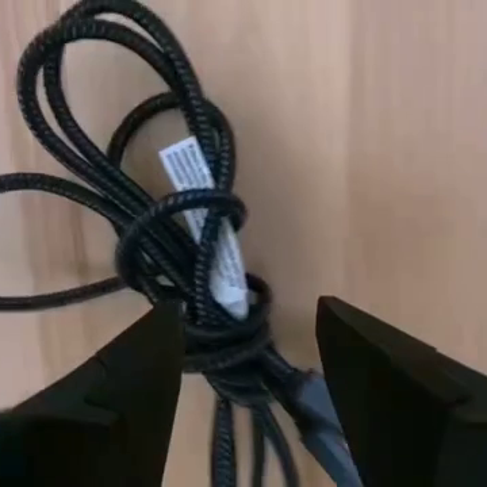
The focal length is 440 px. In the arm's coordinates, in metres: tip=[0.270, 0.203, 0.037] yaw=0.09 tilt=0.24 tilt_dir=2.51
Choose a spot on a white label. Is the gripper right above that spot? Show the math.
White label: at (183, 160)
Where the gripper would land: (269, 277)
Error right in the image ≈ -0.024 m
Error up in the image ≈ 0.038 m
Image right, in the arm's axes = (cos(yaw), sin(yaw)) = (cos(0.09), sin(0.09)) = (0.996, 0.090)
Image up, in the arm's axes = (-sin(yaw), cos(yaw)) = (-0.090, 0.996)
Move = error right × image right + error up × image up = -0.024 × (0.996, 0.090) + 0.038 × (-0.090, 0.996) = (-0.027, 0.036) m
Goal = tip + move = (0.270, 0.203) + (-0.027, 0.036) = (0.243, 0.239) m
Distance to move = √((-0.027)² + 0.036²) = 0.045 m
Lined up (within 0.02 m)? 0.045 ≥ 0.02, so no
